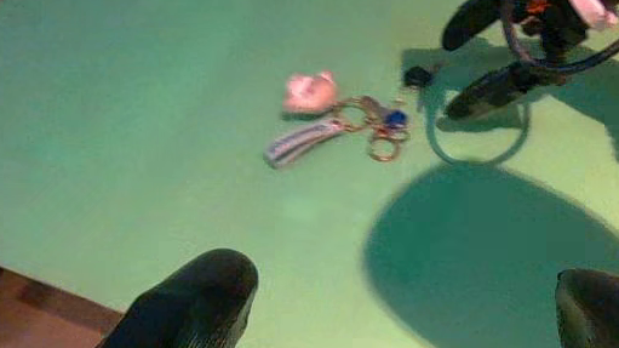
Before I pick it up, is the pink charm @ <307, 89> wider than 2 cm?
yes
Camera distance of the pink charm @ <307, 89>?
roughly 37.9 cm
